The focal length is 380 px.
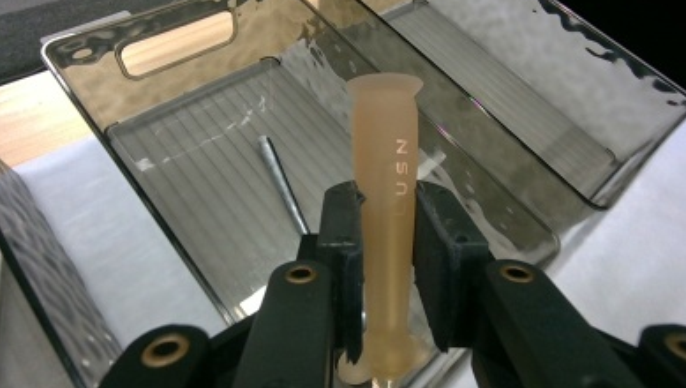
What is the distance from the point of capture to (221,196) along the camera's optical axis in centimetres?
26.2

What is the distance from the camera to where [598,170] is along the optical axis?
32.3cm

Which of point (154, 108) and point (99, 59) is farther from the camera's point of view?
point (154, 108)

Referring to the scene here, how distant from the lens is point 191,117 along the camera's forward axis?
0.951 feet

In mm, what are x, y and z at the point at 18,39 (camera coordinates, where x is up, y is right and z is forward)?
(461, -968, 1147)

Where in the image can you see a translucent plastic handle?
(387,152)

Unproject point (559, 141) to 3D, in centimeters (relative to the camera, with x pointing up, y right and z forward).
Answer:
(4.6, 19.3, 33.3)

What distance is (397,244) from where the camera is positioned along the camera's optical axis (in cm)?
8.6

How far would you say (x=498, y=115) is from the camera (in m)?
0.339

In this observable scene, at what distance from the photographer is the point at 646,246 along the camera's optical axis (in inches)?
11.57

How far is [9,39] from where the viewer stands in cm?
114.1

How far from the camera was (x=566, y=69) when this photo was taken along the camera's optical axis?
32.5 cm

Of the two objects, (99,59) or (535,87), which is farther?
(535,87)

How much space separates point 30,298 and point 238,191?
0.133 meters

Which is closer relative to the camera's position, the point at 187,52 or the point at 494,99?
the point at 187,52

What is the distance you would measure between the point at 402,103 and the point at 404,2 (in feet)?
1.180

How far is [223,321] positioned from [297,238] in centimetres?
6.7

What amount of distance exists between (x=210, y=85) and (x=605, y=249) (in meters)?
0.335
